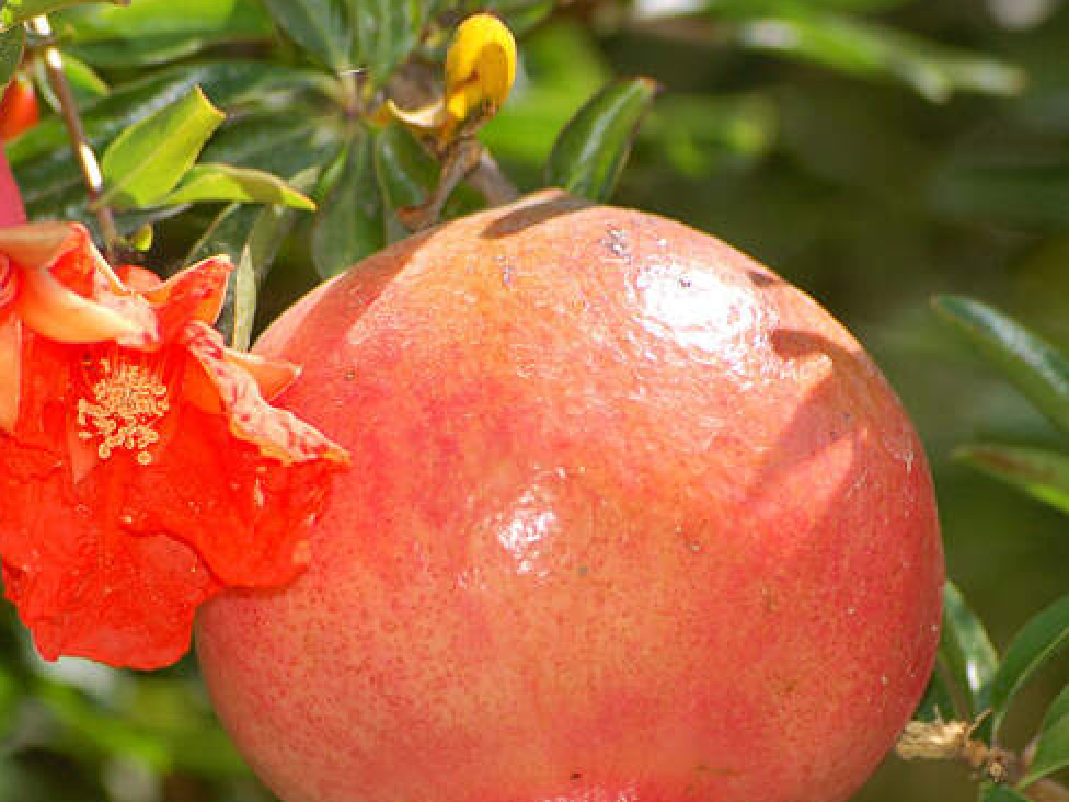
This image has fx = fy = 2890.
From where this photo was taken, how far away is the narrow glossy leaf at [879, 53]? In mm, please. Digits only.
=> 454
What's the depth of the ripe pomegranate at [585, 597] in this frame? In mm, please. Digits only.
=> 297
